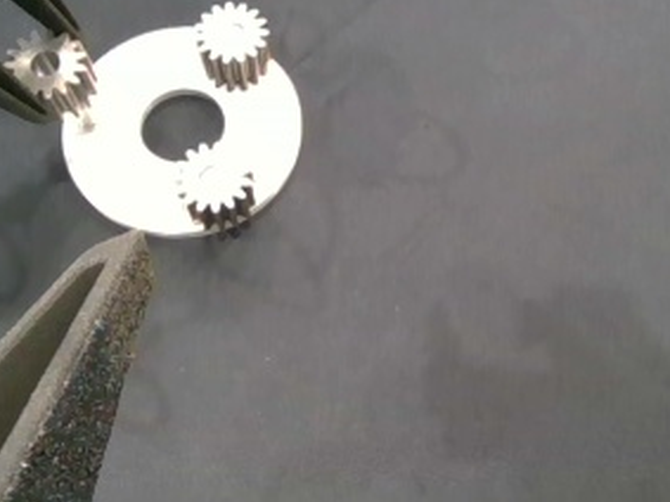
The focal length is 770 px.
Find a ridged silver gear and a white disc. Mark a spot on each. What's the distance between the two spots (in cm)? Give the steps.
Ridged silver gear: at (60, 84), depth ~ 39.1 cm
White disc: at (150, 72), depth ~ 45.9 cm
Difference across the image ~ 3.7 cm
Depth difference = 45.9 - 39.1 = 6.8 cm
Straight-line distance = sqrt(difference across the image**2 + depth difference**2) = sqrt(3.7**2 + 6.8**2) = 7.7 cm
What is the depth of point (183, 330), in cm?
41.2
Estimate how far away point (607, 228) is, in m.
0.444
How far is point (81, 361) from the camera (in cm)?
9.5
